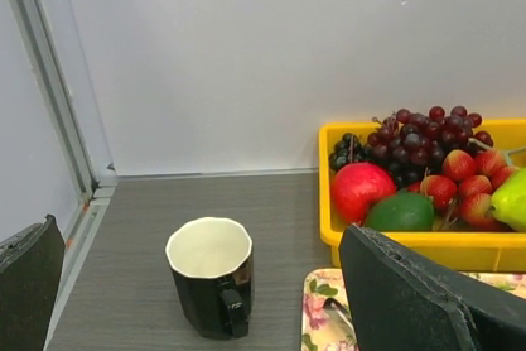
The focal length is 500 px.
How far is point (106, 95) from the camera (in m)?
0.737
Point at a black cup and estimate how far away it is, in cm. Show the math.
Position in the image: (210, 251)
Opposite edges: (207, 217), (212, 337)
Size in the image = sqrt((212 - 207)**2 + (337 - 217)**2) = 120 px
Real size ~ 12.2 cm
Depth = focal length * real size / size in the image = 500 * 12.2 / 120 = 50.8 cm
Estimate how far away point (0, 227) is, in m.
0.599
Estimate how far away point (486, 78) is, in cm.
66.5
